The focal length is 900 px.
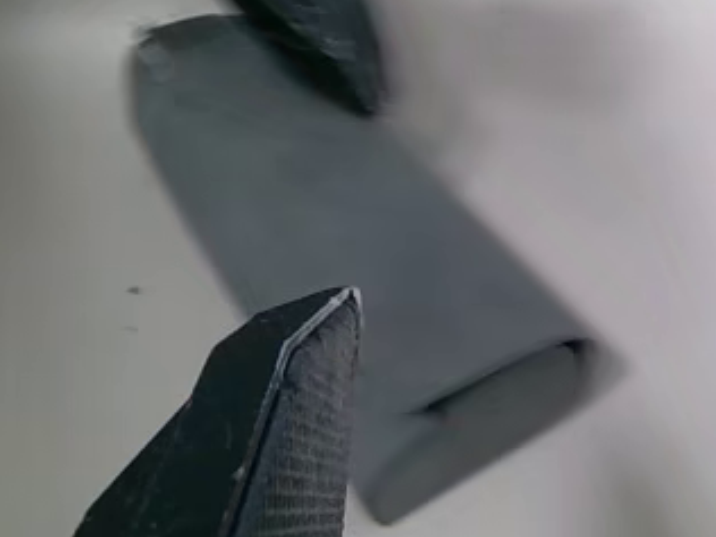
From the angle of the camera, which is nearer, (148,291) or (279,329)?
(279,329)

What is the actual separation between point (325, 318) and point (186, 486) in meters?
0.03

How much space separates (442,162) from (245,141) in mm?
65

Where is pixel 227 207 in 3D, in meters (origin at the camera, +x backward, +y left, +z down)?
(-0.223, 0.031, -0.015)

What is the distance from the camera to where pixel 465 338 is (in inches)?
7.24

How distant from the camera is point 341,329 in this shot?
9.5 cm

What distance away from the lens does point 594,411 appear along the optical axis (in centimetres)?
20.4

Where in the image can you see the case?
(365, 245)

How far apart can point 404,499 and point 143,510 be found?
0.418ft

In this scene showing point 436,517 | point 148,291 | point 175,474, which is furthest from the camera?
point 148,291

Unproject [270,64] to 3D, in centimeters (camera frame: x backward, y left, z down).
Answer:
(-24.4, 2.2, -5.5)

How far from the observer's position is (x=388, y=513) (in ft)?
0.61

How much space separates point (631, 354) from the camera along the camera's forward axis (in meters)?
0.21

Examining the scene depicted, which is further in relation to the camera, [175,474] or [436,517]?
[436,517]

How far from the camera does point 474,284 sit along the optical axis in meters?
0.20

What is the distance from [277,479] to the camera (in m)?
0.07

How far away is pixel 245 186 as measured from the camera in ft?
0.73
